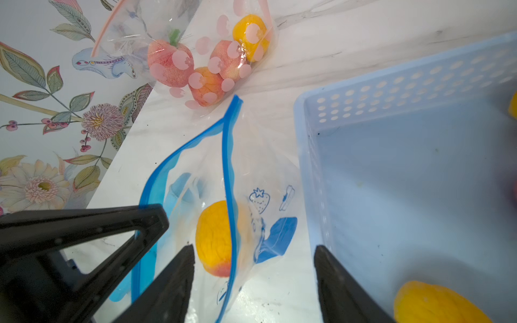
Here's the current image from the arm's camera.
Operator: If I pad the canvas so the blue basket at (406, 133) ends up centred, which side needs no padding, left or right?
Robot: Left
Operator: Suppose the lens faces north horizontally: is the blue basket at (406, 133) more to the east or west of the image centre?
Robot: East
